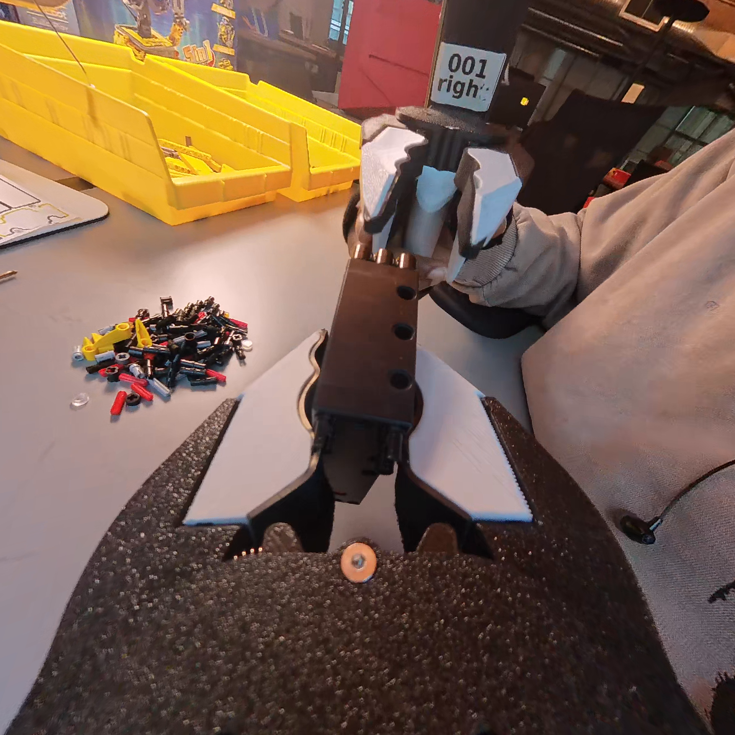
What depth does the camera see the black block near (369,358) at? Reply in plain English.
Estimated at 3.2 inches.
Does the point at (166,724) appear closer to the camera than the point at (415,125) in this picture? Answer yes or no.
Yes
Can you tell how far the point at (401,51) is from the camera? Reply in plain English.
Somewhere near 31.6 inches.
How far does the point at (588,112) lie from the point of view of this shot? Reply in plain English.
Maybe 40.0 inches.
What's the depth to the point at (472,263)? Reply in plain English.
The depth is 11.9 inches.
Based on this photo, what's the distance between the black block near (369,358) and the point at (166,724)? Reply in plain English.
Close to 2.7 inches.
